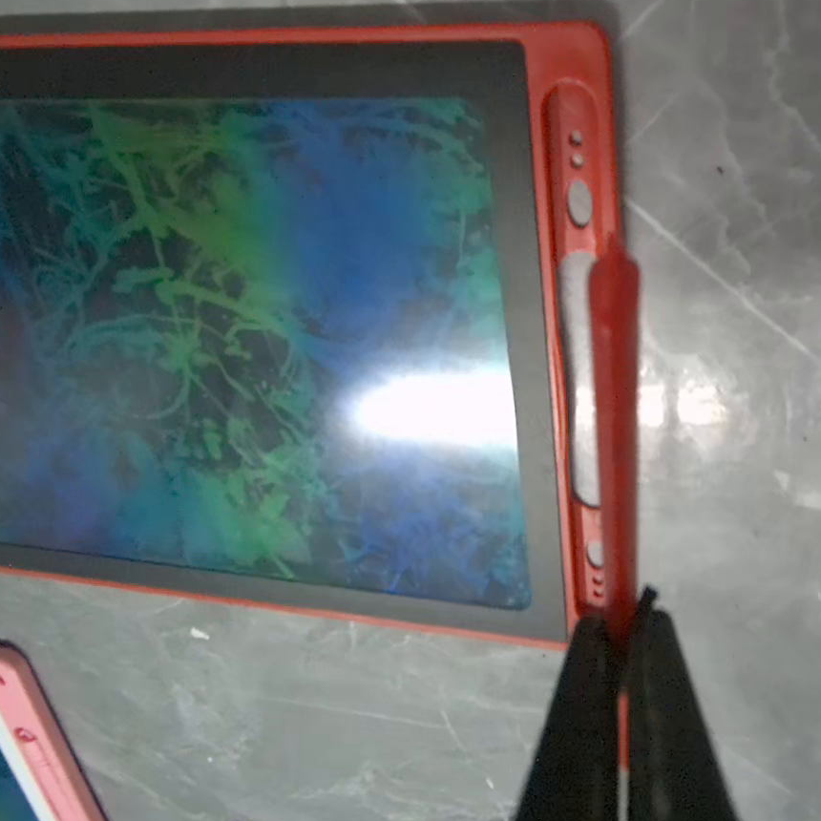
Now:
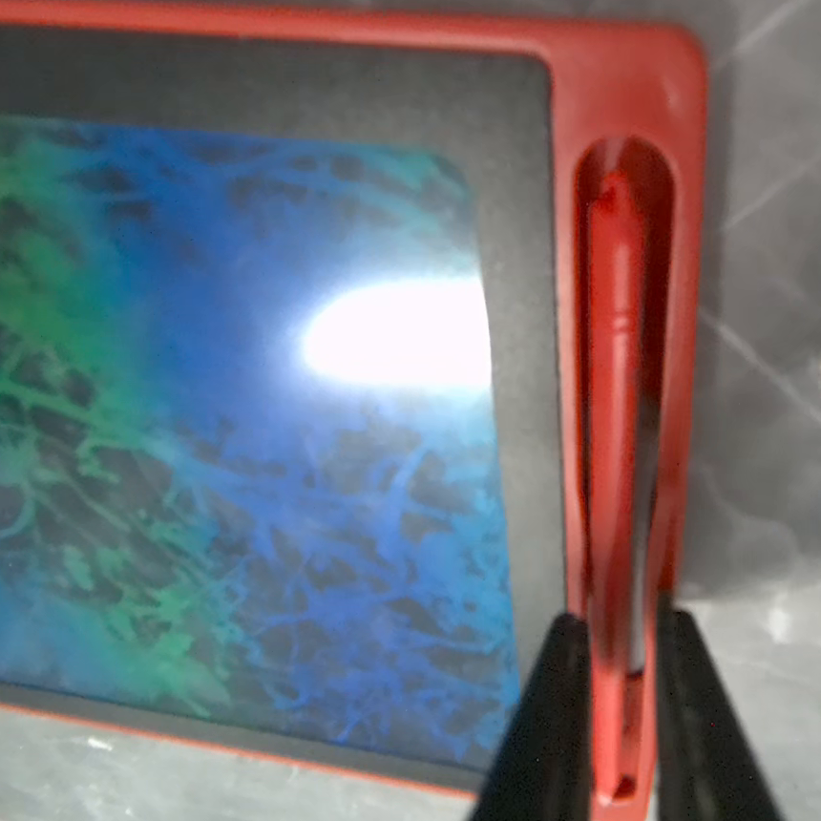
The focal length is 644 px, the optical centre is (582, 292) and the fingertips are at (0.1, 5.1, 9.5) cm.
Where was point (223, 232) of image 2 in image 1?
[338, 163]
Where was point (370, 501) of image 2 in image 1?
[420, 356]
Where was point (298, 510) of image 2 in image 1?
[371, 369]
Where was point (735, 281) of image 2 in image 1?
[641, 175]
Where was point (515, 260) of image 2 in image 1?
[510, 164]
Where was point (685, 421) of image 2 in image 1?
[621, 267]
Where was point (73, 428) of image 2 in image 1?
[226, 317]
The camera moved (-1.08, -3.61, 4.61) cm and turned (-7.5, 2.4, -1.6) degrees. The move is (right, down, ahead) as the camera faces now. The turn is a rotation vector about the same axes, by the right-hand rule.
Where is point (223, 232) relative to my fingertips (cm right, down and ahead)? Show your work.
Match in image 1: (338, 163)
Lens distortion: small
Without the rotation = (338, 163) rotated by (7.5, -2.4, 1.6) degrees = (302, 62)
Disparity in y = 62 − 232 = -170 px
Pixels from centre = 62 − 292 = -230 px
Depth = (focal length × move down − pixels from centre × move ahead) / disparity = (644 × (-3.61) − (-230) × 4.61) / (-170) = (-2324.84 − (-1060.3)) / (-170) = -1264.54 / (-170) = 7.4 cm
Right of the camera = (x − centre x) × depth / focal length = (223 − 582) × 7.4 / 644 = -4.1 cm
Down from the camera = (y − centre y) × depth / focal length = (232 − 292) × 7.4 / 644 = -0.7 cm
Offset = (right, down, depth) − fingertips = (-4.1, -0.7, 7.4) − (0.1, 5.1, 9.5) = (-4.2, -5.8, -2.1) cm
Between the fingers? no
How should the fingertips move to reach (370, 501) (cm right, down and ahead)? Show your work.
Match in image 1: (420, 356)
Lens distortion: small
Without the rotation = (420, 356) rotated by (7.5, -2.4, 1.6) degrees = (391, 267)
Disparity in y = 267 − 501 = -234 px
Pixels from centre = 267 − 292 = -25 px
Depth = (focal length × move down − pixels from centre × move ahead) / disparity = (644 × (-3.61) − (-25) × 4.61) / (-234) = (-2324.84 − (-115.25)) / (-234) = -2209.59 / (-234) = 9.4 cm
Right of the camera ≈ -3.1 cm
Down from the camera ≈ 2.9 cm
Offset = (right, down, depth) − fingertips = (-3.1, 2.9, 9.4) − (0.1, 5.1, 9.5) = (-3.2, -2.2, -0.1) cm
Between the fingers? no
